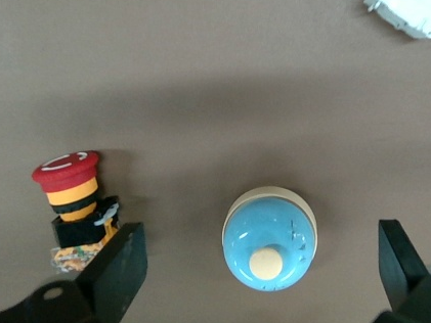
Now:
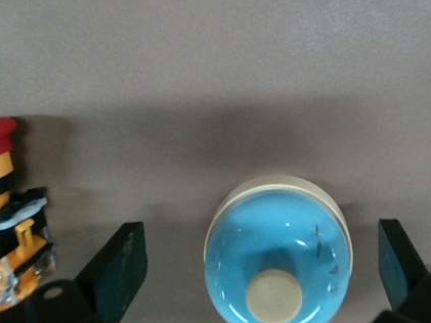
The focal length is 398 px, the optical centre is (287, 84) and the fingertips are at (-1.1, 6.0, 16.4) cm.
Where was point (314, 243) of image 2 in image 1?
[290, 231]
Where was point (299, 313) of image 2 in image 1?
[281, 273]
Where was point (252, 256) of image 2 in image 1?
[252, 239]
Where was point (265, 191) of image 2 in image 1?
[260, 198]
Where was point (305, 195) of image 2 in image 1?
[286, 201]
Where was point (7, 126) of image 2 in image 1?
[94, 159]
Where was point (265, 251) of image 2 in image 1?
[261, 236]
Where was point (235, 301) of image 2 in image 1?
[243, 266]
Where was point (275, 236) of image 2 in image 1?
[267, 227]
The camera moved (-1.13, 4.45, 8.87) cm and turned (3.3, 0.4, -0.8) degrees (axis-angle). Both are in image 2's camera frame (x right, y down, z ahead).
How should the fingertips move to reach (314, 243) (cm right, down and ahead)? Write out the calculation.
Match in image 1: (290, 231)
Lens distortion: small
With the camera's turn undone = (290, 231) rotated by (-3.3, -0.4, 0.8) degrees = (285, 258)
Shift in x = 285 - 314 = -29 px
Pixels from centre = 285 - 287 = -2 px
Depth = (focal length · move right - pixels from centre · move ahead) / shift = (398 · (-1.13) - (-2) · 8.87) / (-29) = (-449.74 - (-17.74)) / (-29) = -432 / (-29) = 14.9 cm
Right of the camera = (x - centre x) · depth / focal length = (314 - 287) · 14.9 / 398 = 1.0 cm
Down from the camera = (y - centre y) · depth / focal length = (243 - 84) · 14.9 / 398 = 6.0 cm
From the fingertips = (right, down, depth) - fingertips = (1.0, 6.0, 14.9) - (-1.1, 6.0, 16.4) = (2.1, 0.0, -1.5) cm
Between the fingers? maybe
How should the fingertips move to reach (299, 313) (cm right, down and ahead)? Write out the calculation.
Match in image 1: (281, 273)
Lens distortion: small
With the camera's turn undone = (281, 273) rotated by (-3.3, -0.4, 0.8) degrees = (275, 302)
Shift in x = 275 - 299 = -24 px
Pixels from centre = 275 - 287 = -12 px
Depth = (focal length · move right - pixels from centre · move ahead) / shift = (398 · (-1.13) - (-12) · 8.87) / (-24) = (-449.74 - (-106.44)) / (-24) = -343.3 / (-24) = 14.3 cm
Right of the camera = (x - centre x) · depth / focal length = (299 - 287) · 14.3 / 398 = 0.4 cm
Down from the camera = (y - centre y) · depth / focal length = (313 - 84) · 14.3 / 398 = 8.2 cm
From the fingertips = (right, down, depth) - fingertips = (0.4, 8.2, 14.3) - (-1.1, 6.0, 16.4) = (1.5, 2.2, -2.1) cm
Between the fingers? no
